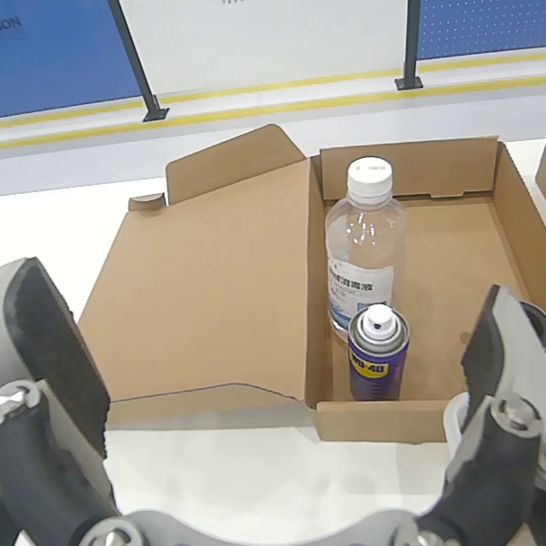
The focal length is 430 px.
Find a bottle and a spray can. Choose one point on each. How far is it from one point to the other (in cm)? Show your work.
Bottle: at (367, 224), depth ≈ 30.4 cm
Spray can: at (379, 332), depth ≈ 29.6 cm
Difference across the image ≈ 7.6 cm
Depth difference = 30.4 - 29.6 = 0.8 cm
Distance = √(difference across the image² + depth difference²) = √(7.6² + 0.8²) = 7.6 cm
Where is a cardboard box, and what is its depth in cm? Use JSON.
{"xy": [203, 312], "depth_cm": 41.5}
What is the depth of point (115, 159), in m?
2.248
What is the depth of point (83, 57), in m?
2.372
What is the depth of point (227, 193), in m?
0.537
